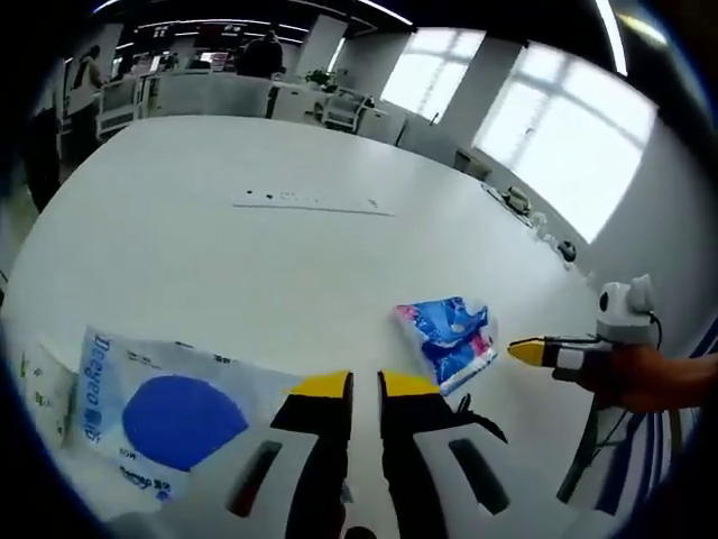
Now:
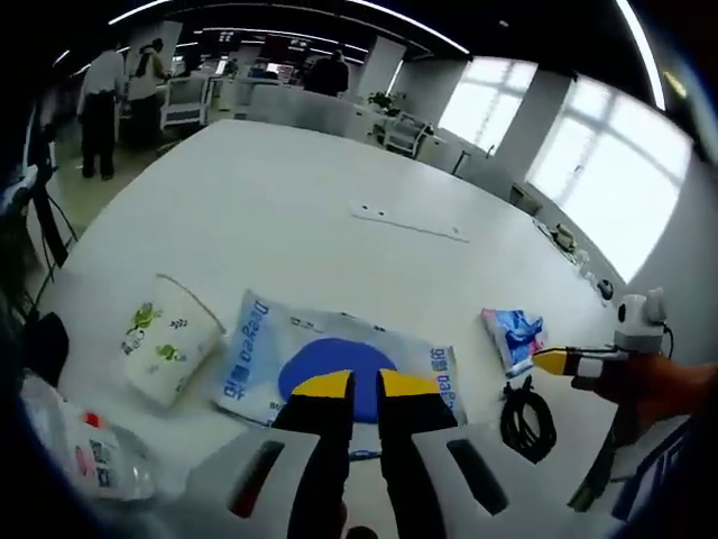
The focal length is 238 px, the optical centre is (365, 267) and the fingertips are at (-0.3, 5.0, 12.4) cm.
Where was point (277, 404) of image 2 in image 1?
[125, 449]
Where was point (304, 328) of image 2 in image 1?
[142, 364]
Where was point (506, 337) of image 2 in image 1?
[425, 348]
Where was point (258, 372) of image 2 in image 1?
[108, 414]
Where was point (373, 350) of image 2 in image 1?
[211, 388]
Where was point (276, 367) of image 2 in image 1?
[120, 410]
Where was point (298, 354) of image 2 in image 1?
[136, 395]
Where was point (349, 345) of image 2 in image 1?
[187, 382]
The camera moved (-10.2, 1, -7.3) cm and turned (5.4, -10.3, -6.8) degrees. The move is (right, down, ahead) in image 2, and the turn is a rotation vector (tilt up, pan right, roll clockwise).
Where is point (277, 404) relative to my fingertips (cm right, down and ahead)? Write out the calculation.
Same point in image 1: (125, 449)
Lens distortion: too large to triangulate
Estimated depth: about 14.5 cm
Right of the camera: about -6.5 cm
Down from the camera: about 10.0 cm
Offset = (right, down, depth) - fingertips = (-6.5, 10.0, 14.5) - (-0.3, 5.0, 12.4) = (-6.2, 5.0, 2.1) cm
Is that point where the fingertips would close? no
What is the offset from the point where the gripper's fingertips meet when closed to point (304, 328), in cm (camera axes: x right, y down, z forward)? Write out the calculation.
Same point in image 1: (142, 364)
Lens distortion: too large to triangulate
Estimated depth: about 20.2 cm
Right of the camera: about -5.4 cm
Down from the camera: about 5.4 cm
Offset = (right, down, depth) - fingertips = (-5.4, 5.4, 20.2) - (-0.3, 5.0, 12.4) = (-5.1, 0.4, 7.8) cm
Is that point where the fingertips would close? no
